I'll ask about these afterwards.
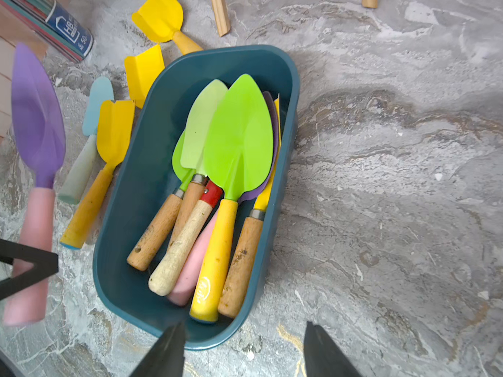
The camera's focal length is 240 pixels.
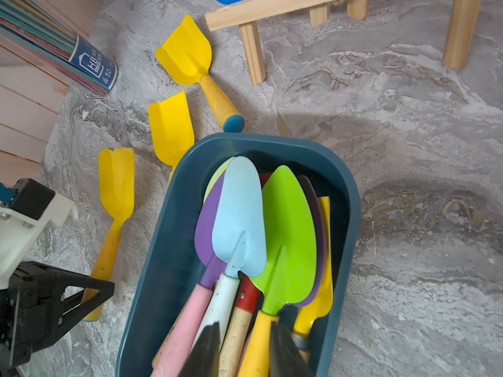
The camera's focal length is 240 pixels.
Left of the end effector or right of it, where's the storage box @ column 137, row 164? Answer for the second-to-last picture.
Relative to my fingers, the storage box @ column 137, row 164 is on my left.
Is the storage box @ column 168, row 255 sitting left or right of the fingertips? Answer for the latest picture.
Relative to the gripper, the storage box @ column 168, row 255 is on the left.
